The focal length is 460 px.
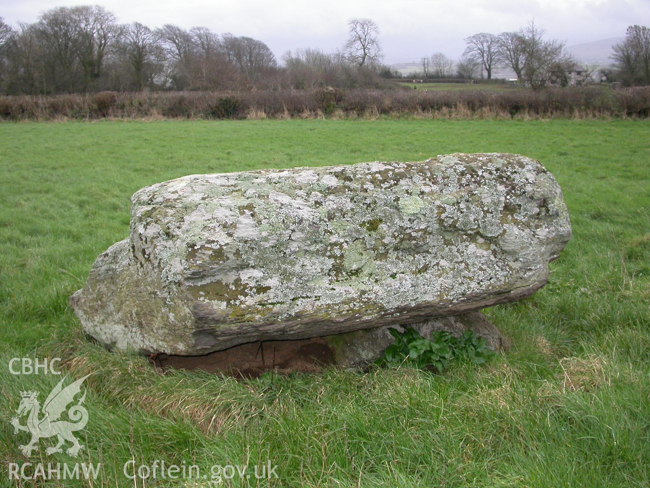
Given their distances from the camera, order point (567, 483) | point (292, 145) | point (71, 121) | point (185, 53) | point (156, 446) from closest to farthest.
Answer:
point (567, 483)
point (156, 446)
point (292, 145)
point (71, 121)
point (185, 53)

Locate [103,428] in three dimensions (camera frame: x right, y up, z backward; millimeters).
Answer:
(-1306, -1083, -2695)

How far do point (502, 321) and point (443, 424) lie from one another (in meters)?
1.99

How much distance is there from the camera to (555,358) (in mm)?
3703

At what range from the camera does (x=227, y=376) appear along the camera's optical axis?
342 cm

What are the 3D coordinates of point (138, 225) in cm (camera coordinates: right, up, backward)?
(-132, 13, -324)

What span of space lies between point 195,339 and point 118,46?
49.3m

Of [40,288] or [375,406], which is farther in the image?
[40,288]

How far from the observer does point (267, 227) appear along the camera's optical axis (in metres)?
3.17

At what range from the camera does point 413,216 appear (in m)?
3.44

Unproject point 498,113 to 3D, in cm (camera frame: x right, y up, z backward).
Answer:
(862, 647, -2270)

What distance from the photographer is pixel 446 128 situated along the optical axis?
1919cm

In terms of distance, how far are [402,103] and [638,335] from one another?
21969mm

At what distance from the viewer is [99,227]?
736 cm

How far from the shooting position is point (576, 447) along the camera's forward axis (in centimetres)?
239

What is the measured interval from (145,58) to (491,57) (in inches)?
1332

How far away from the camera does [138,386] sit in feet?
10.3

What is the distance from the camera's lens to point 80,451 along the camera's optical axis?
2545mm

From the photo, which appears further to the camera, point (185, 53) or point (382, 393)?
point (185, 53)

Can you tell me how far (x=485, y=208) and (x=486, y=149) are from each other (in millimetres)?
11976

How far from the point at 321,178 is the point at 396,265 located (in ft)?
2.86

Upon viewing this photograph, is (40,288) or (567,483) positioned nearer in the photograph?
(567,483)

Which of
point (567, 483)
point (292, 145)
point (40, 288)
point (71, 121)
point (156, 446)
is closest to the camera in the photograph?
point (567, 483)
